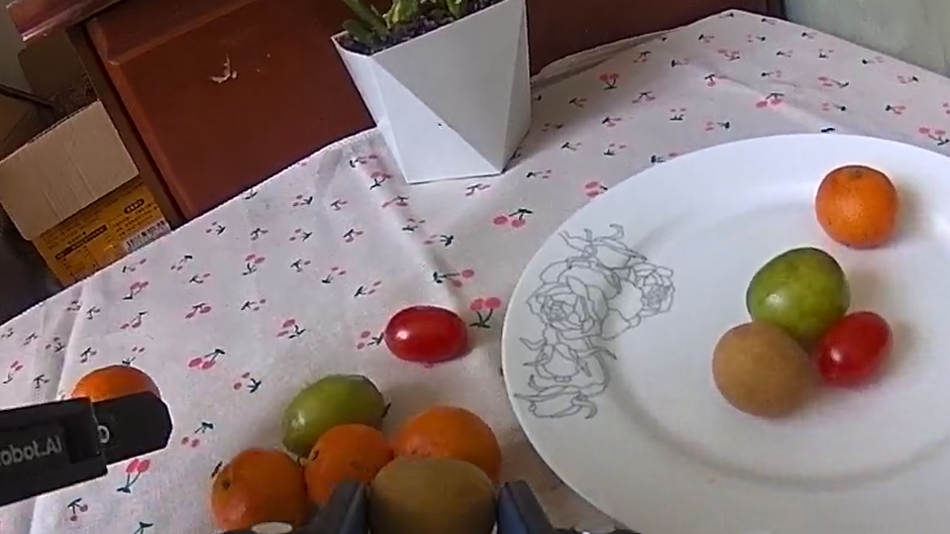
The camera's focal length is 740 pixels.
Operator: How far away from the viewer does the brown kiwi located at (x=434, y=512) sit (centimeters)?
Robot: about 13.3 centimeters
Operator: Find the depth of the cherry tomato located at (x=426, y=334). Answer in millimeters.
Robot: about 265 millimeters
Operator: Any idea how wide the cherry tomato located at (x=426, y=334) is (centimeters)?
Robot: about 2.2 centimeters
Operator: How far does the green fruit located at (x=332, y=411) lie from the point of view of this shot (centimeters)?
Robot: about 23.5 centimeters
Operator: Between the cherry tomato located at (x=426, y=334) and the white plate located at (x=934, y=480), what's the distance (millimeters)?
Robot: about 175 millimeters
